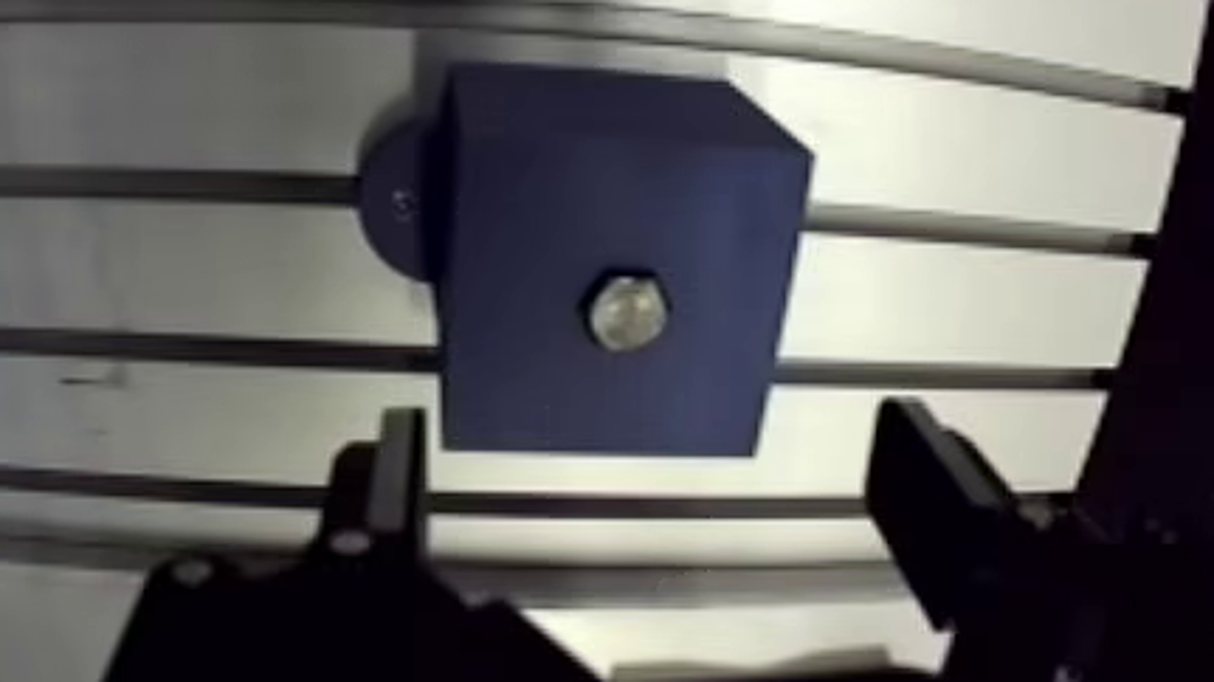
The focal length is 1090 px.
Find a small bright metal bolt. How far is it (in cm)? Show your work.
Pixel: (626, 302)
Opposite edges: (587, 312), (666, 312)
Apparent size = 666 - 587 = 79 px
True size ~ 1.7 cm
Distance = focal length * true size / apparent size = 1090 * 1.7 / 79 = 23.5 cm
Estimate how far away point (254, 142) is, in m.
0.284
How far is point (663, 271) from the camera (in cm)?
22.8
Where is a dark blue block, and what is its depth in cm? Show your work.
Pixel: (626, 173)
Opposite edges: (443, 256), (789, 265)
Apparent size = sqrt((789 - 443)**2 + (265 - 256)**2) = 346 px
True size ~ 7.6 cm
Distance = focal length * true size / apparent size = 1090 * 7.6 / 346 = 23.9 cm
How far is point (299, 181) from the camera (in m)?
0.295
